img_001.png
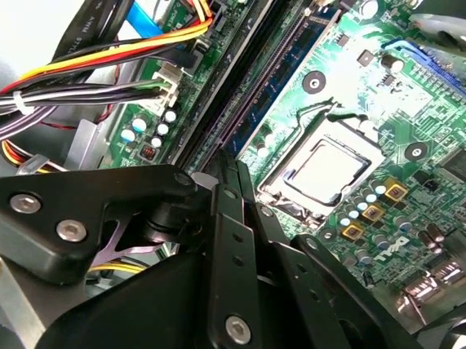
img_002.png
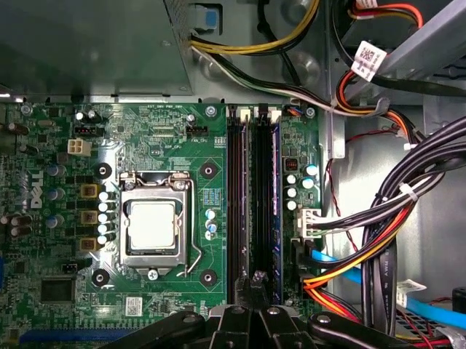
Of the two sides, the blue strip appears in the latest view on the right.
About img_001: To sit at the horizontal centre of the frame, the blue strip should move right.
